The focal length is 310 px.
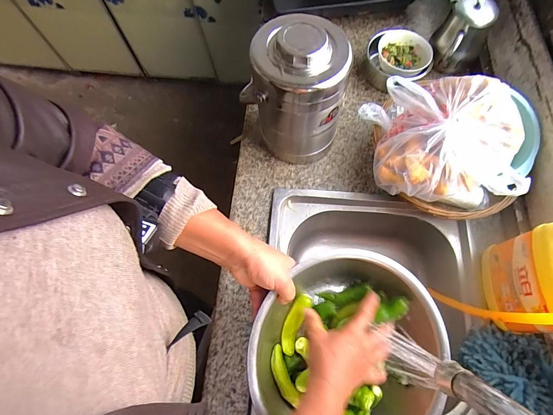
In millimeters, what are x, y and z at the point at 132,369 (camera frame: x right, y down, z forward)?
(-84, 96, 200)

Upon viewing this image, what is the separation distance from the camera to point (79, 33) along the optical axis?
1.57 metres

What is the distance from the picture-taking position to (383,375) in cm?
45.1

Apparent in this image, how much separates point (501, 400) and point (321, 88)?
1.338 ft

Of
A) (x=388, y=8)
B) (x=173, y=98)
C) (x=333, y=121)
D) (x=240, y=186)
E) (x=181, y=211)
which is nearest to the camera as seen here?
(x=181, y=211)

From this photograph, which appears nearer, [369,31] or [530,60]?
[530,60]

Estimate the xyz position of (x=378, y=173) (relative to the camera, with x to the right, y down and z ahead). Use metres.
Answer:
(0.182, -0.062, 0.535)

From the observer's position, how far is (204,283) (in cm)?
68.0

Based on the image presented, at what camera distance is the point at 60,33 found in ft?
5.17

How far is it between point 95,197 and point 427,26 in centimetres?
97.6

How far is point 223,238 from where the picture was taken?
0.38 m

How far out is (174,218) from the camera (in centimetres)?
36.2

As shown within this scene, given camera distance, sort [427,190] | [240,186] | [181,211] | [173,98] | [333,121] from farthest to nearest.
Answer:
1. [173,98]
2. [240,186]
3. [333,121]
4. [427,190]
5. [181,211]

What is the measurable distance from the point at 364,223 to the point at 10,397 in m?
0.65

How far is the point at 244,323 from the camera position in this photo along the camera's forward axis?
1.819 feet

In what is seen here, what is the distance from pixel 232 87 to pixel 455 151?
1490 millimetres

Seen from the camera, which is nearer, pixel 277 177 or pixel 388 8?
pixel 277 177

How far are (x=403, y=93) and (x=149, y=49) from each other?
150.1 centimetres

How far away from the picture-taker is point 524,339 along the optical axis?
1.559 feet

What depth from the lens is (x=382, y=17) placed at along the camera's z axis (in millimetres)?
843

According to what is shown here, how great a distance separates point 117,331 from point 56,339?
1.28 inches

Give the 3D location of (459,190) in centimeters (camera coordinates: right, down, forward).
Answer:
(31.6, -3.0, 50.5)

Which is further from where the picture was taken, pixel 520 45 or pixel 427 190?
pixel 520 45
